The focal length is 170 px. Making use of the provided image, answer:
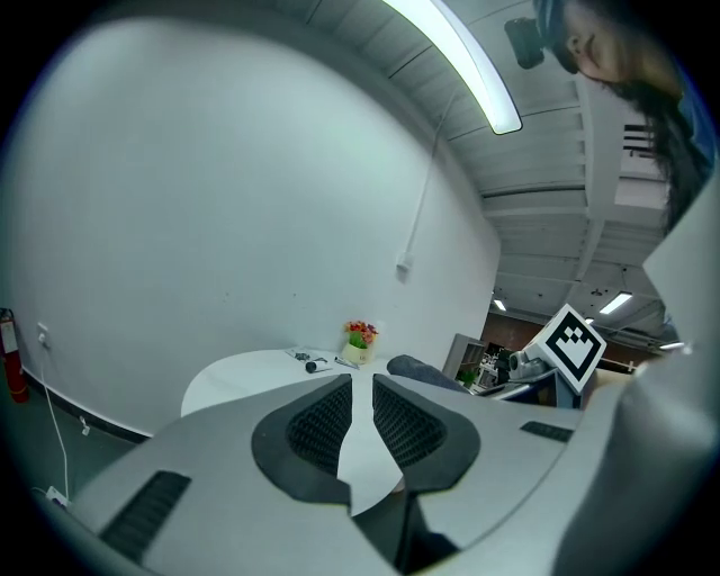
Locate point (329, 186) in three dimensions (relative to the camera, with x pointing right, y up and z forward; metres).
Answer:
(-0.146, 0.462, 0.673)

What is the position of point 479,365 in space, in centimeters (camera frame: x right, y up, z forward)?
(152.4, -96.7, 184.4)

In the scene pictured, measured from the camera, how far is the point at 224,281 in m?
0.512

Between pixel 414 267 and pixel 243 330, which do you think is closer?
pixel 243 330

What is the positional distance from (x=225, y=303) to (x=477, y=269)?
2086mm

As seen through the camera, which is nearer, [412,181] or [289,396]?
[289,396]

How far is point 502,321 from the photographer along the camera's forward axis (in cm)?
419.8

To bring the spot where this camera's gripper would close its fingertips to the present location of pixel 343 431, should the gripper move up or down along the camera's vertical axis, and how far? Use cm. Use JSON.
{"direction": "down", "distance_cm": 3.8}

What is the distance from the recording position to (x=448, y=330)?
141.3cm

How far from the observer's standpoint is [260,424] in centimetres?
5.0

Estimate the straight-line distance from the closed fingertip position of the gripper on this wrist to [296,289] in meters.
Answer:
0.624

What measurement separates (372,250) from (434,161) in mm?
926

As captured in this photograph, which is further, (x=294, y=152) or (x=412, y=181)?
(x=412, y=181)

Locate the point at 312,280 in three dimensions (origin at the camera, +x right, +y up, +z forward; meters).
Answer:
(-0.211, 0.042, 0.699)

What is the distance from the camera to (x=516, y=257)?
2.254 metres

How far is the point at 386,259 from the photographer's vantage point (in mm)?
903

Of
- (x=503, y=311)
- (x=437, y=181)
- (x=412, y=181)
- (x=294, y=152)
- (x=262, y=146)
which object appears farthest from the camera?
(x=503, y=311)

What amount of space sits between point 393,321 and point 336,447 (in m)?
0.938

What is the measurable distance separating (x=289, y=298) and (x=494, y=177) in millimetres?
2052

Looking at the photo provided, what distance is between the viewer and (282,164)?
55.3 cm

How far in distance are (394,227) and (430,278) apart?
46.7 cm

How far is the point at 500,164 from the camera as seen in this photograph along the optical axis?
1069 millimetres

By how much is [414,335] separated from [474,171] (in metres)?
1.681

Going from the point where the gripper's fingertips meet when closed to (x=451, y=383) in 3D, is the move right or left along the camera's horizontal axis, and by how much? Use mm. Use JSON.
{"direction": "right", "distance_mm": 99}

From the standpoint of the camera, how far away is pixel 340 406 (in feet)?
0.295

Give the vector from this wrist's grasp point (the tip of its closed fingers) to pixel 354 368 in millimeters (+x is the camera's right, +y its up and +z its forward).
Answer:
(-39, -283, 585)

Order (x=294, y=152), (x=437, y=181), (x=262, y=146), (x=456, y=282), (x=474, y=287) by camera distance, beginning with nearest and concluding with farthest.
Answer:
(x=262, y=146) < (x=294, y=152) < (x=437, y=181) < (x=456, y=282) < (x=474, y=287)
